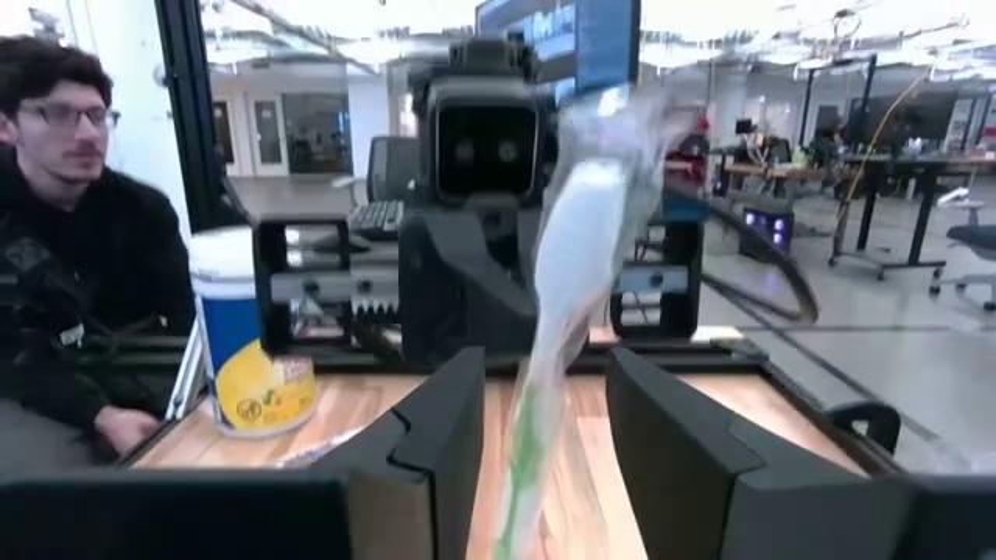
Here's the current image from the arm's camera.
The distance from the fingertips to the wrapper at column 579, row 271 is 3 cm.
